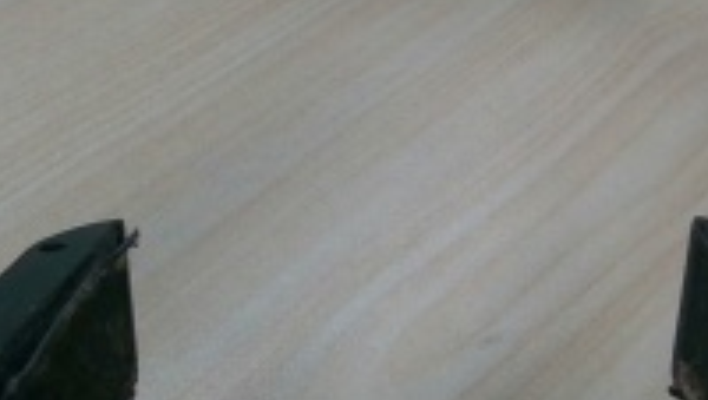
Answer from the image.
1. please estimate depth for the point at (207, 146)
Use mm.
156 mm from the camera.
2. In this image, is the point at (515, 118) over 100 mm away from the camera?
yep
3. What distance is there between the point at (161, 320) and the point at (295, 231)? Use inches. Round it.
Best guess: 1 in.
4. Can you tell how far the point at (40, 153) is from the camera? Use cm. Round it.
Looks like 15 cm.
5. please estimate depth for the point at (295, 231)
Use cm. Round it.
The camera is 15 cm from the point at (295, 231).
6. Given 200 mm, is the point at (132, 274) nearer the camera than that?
yep
